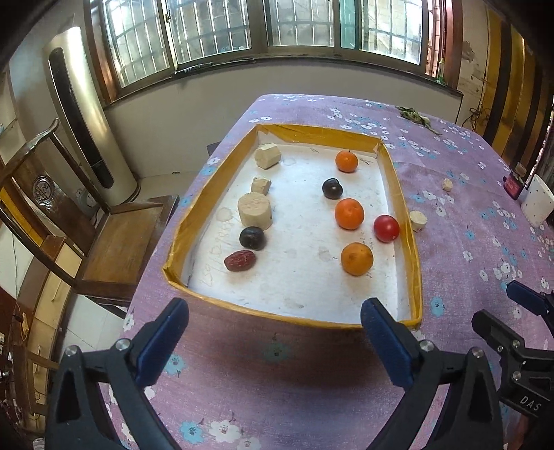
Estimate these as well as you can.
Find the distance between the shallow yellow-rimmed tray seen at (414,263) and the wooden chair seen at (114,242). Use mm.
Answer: 848
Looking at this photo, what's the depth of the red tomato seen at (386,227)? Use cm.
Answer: 20.9
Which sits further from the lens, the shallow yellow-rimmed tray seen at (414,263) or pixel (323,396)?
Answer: shallow yellow-rimmed tray seen at (414,263)
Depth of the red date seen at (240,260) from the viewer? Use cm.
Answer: 20.2
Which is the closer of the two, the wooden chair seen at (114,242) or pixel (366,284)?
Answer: pixel (366,284)
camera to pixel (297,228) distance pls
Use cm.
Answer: 24.2
